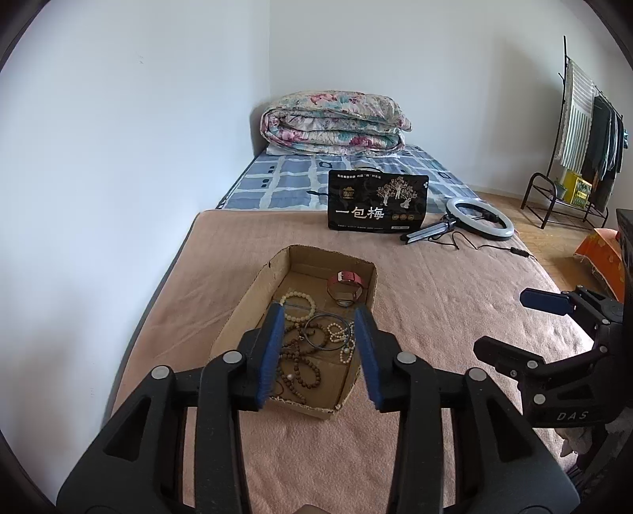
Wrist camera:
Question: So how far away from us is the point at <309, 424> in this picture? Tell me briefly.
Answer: The point at <309, 424> lies at roughly 0.248 metres from the camera.

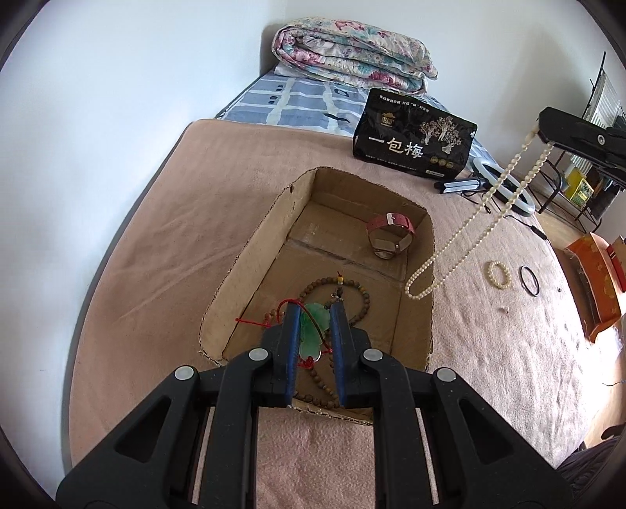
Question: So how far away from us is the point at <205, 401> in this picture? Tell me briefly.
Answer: The point at <205, 401> lies at roughly 0.062 metres from the camera.

